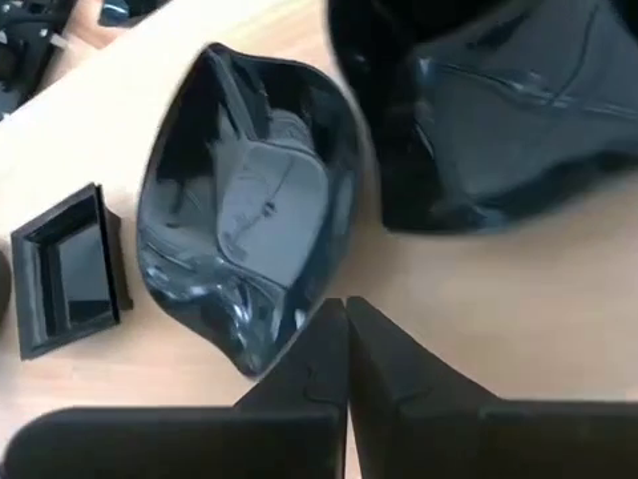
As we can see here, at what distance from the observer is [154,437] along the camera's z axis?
3.4cm

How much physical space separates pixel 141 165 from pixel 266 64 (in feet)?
0.293

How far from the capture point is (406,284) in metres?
0.136

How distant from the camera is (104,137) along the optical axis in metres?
0.210

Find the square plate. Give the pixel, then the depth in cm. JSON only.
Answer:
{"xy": [75, 272], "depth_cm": 18.5}

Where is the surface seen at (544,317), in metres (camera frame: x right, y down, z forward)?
(0.061, 0.021, 0.119)

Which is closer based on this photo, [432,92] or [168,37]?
[432,92]

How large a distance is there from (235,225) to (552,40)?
10.7cm

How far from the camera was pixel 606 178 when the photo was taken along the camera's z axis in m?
0.114

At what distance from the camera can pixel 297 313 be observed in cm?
12.0

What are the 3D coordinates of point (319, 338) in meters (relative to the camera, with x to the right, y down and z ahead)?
(0.000, 0.018, 0.079)

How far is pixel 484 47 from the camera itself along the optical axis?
13.3cm

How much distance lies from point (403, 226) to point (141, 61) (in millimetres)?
168

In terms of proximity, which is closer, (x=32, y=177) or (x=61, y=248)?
(x=61, y=248)

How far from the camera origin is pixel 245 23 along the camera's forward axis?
0.590ft

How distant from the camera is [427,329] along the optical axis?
0.431 feet

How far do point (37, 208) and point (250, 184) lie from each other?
157 mm
